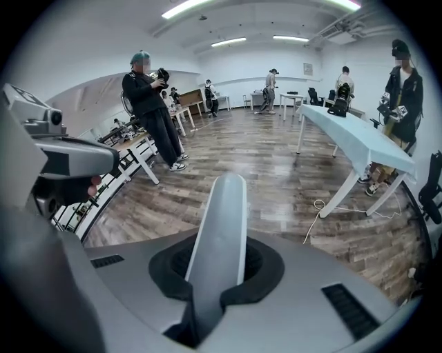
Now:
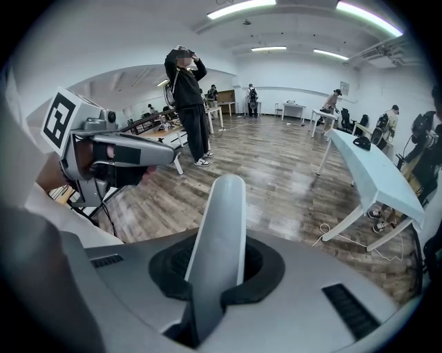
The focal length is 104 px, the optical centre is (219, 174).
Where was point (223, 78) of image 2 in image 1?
[187, 79]
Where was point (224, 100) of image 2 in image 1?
[192, 100]
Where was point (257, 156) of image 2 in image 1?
[233, 149]
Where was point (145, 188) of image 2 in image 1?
[123, 207]
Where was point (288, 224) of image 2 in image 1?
[280, 209]
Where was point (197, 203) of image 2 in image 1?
[178, 210]
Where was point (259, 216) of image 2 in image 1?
[248, 208]
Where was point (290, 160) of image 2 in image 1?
[267, 146]
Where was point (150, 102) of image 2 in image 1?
[116, 116]
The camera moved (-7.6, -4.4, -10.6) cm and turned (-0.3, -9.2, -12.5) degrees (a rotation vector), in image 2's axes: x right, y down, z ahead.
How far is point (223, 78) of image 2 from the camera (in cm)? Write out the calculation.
Match in image 1: (187, 79)
Lens distortion: too large to triangulate
Estimated depth ≈ 453.2 cm
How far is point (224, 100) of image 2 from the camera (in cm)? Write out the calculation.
Match in image 1: (192, 100)
Lens distortion: too large to triangulate
Estimated depth ≈ 528.4 cm
